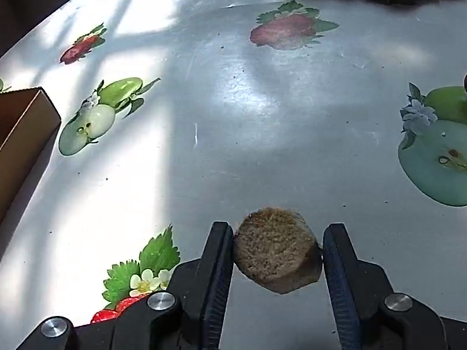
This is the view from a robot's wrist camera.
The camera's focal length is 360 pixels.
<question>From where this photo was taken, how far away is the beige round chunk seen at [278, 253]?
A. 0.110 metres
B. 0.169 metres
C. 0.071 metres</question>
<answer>A. 0.110 metres</answer>
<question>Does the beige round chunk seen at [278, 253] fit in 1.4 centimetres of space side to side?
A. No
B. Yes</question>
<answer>A. No</answer>
